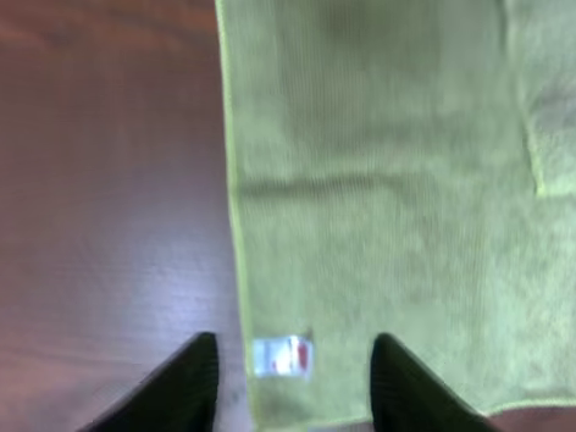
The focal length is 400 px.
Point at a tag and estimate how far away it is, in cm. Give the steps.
Location: (282, 356)
Edge pixels: (253, 356), (313, 356)
Size in pixels = 313 − 253 = 60 px
True size ≈ 3.5 cm
Depth = focal length × true size / size in pixels = 400 × 3.5 / 60 = 23.3 cm
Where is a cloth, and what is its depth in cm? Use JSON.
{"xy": [411, 175], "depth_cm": 21.3}
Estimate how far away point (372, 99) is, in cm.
20.4
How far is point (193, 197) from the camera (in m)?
0.212
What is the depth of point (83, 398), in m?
0.235
